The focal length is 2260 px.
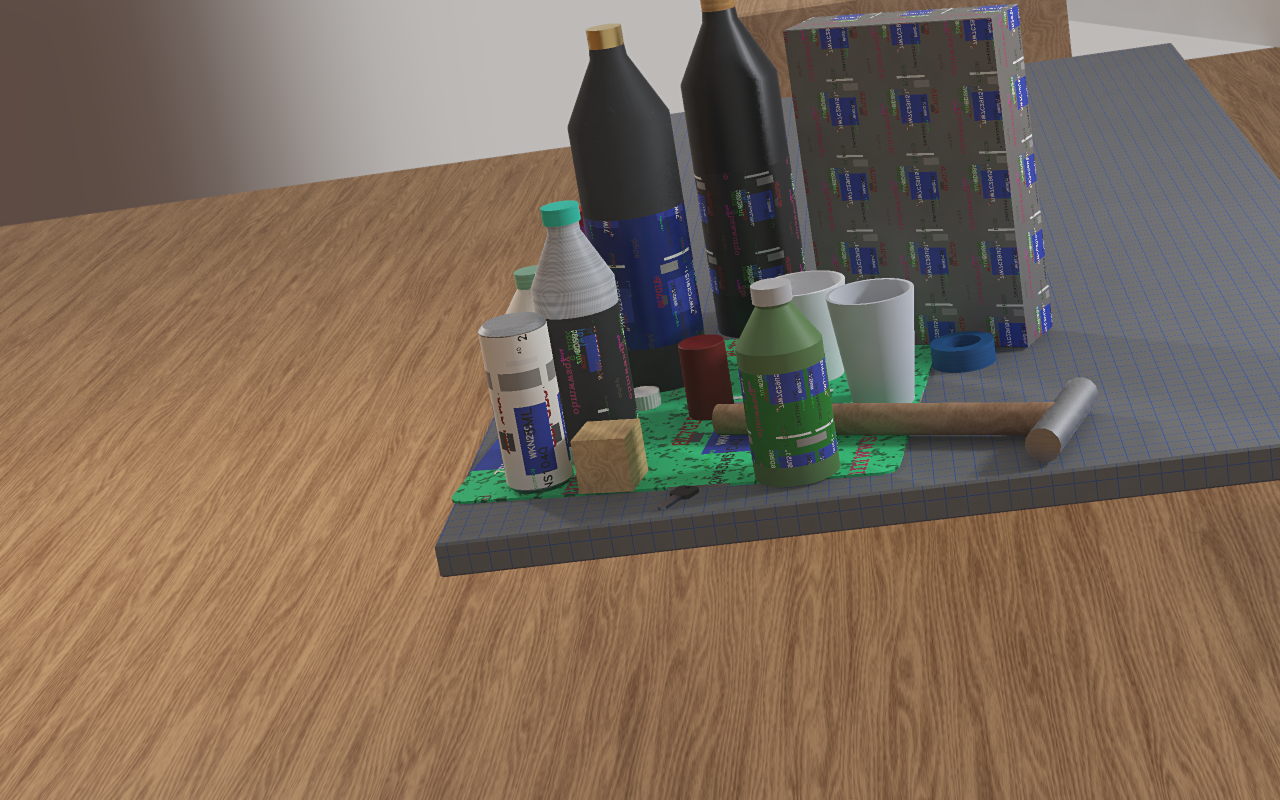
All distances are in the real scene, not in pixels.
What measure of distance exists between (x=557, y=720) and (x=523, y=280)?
3.555 ft

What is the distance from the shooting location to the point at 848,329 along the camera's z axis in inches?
70.18

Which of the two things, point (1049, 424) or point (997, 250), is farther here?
point (997, 250)

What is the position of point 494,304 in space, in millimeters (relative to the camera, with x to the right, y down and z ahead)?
(-316, -207, 4899)

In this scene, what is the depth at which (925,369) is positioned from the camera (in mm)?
1887

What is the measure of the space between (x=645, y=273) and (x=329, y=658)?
144.2 centimetres

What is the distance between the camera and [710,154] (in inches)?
79.35

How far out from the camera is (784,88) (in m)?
3.27

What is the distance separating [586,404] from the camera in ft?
5.83

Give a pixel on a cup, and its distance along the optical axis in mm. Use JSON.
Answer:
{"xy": [876, 338], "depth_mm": 1777}

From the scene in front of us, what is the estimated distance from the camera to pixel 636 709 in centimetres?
288.3

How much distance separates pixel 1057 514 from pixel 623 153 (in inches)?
61.76

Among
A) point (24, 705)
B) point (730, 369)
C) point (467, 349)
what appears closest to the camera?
point (730, 369)

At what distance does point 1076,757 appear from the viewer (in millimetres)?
2580

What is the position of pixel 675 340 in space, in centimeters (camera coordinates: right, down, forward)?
(3.0, -5.1, 193.3)

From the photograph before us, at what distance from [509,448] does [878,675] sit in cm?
123.2

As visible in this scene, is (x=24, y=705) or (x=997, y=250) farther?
(x=24, y=705)

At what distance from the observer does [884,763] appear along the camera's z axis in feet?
8.66
